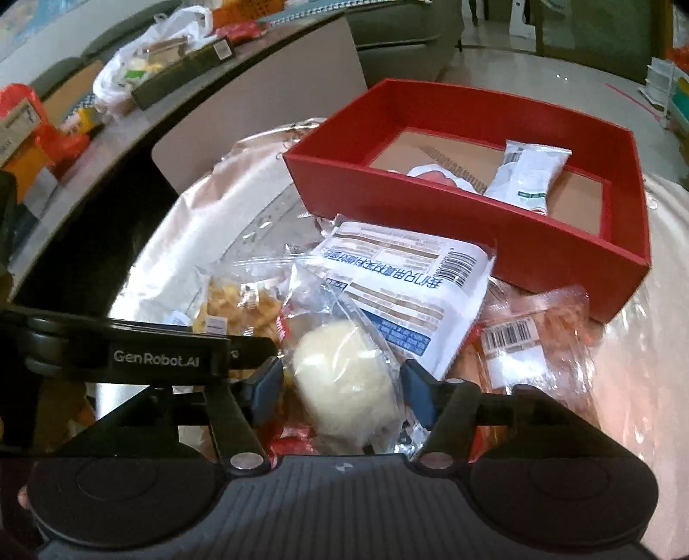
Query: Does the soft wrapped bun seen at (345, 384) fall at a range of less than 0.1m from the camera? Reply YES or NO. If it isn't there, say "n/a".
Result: NO
